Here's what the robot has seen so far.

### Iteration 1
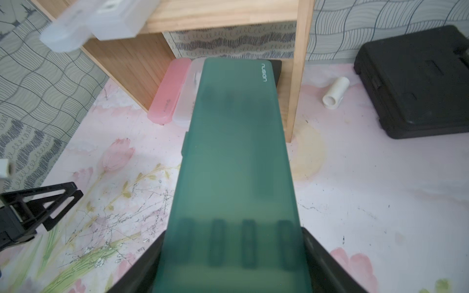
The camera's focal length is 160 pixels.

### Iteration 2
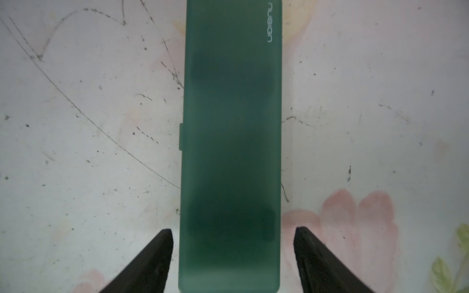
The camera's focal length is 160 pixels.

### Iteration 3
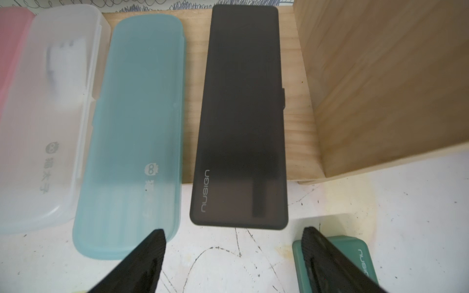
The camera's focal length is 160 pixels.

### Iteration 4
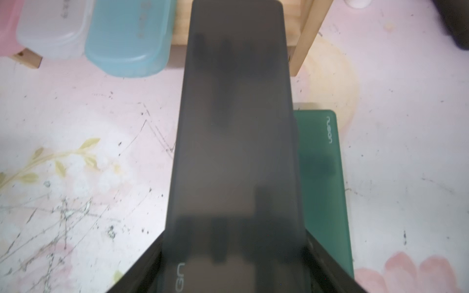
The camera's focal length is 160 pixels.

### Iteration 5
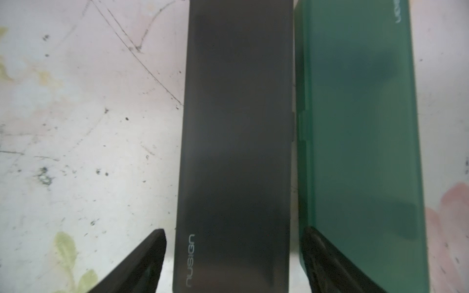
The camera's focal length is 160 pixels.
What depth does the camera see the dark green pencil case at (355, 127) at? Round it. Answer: Roughly 10 cm
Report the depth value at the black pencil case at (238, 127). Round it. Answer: Roughly 10 cm
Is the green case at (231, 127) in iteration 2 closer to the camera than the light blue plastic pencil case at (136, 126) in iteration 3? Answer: Yep
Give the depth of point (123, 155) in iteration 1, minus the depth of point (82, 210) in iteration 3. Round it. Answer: 39 cm
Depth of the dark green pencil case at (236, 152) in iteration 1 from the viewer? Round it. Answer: Roughly 10 cm
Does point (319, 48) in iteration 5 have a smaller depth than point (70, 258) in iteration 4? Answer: Yep
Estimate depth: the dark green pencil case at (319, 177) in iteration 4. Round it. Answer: Roughly 16 cm
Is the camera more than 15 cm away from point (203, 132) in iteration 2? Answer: Nope
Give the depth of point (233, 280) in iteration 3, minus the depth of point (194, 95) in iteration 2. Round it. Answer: 6 cm
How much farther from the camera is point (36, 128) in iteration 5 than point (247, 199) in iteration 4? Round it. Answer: 4 cm
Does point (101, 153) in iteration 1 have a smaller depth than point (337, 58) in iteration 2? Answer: Nope
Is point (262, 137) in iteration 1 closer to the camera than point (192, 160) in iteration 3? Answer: Yep
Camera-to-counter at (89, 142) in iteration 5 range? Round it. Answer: Roughly 12 cm
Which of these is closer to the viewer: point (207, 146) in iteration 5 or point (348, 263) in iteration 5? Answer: Point (348, 263) in iteration 5
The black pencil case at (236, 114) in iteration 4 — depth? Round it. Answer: Roughly 10 cm
